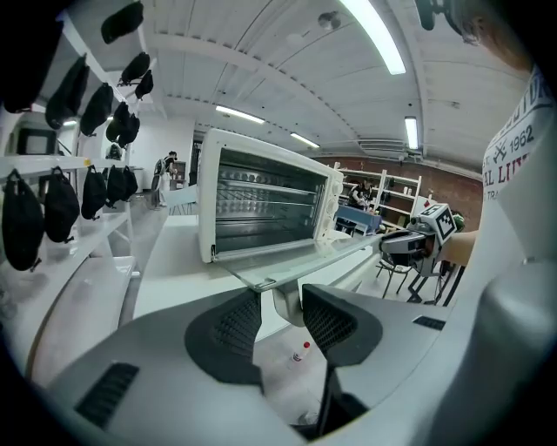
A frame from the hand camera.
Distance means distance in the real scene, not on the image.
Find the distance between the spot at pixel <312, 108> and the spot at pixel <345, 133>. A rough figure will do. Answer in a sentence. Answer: In the real scene, the spot at pixel <312, 108> and the spot at pixel <345, 133> are separated by 1.3 metres, point to point.
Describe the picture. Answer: A fisheye view shows a gripper in front of a white oven with its door open, in a workshop-like room with dark bags hanging on the left and a person on the right.
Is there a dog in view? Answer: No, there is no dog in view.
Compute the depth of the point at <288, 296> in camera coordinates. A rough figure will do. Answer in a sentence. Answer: The depth of the point at <288, 296> is 0.1 metres.
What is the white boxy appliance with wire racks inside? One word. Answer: Oven
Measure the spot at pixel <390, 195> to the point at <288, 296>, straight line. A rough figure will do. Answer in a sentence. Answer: distance from the spot at pixel <390, 195> to the point at <288, 296> is roughly 4.1 metres
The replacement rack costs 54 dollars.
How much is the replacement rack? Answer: The replacement rack costs 54 dollars.
